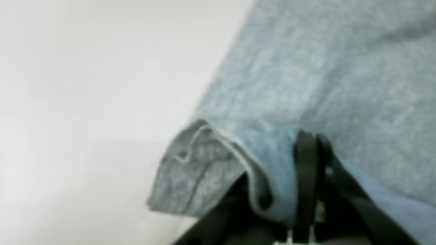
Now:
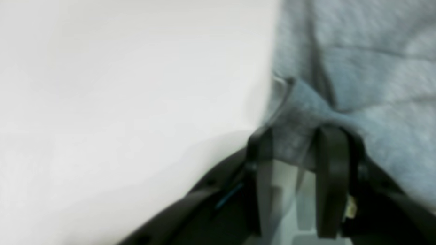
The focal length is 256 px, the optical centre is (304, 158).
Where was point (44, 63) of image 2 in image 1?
[52, 60]
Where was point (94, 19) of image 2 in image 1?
[91, 37]
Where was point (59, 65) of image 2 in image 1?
[62, 62]
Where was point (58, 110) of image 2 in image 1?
[54, 91]
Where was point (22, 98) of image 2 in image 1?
[31, 80]
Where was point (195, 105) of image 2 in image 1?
[151, 102]
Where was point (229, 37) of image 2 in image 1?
[184, 61]
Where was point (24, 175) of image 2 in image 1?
[21, 130]
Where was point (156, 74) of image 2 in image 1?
[127, 78]
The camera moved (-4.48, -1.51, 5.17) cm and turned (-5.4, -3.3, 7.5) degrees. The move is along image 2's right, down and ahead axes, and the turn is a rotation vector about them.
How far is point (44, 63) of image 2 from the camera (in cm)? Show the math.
In image 1: (52, 60)
Lens distortion: too large to triangulate
Depth ≈ 9.2 cm
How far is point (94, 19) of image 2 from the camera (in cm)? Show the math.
In image 1: (91, 37)
Lens distortion: too large to triangulate
Depth ≈ 9.7 cm
